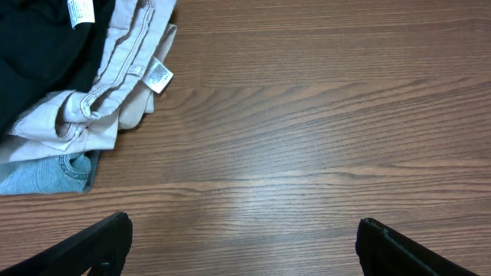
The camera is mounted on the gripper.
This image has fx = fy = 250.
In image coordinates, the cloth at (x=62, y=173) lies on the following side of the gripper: left.
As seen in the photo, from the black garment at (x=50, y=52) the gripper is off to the right.
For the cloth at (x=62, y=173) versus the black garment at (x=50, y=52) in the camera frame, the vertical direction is down.
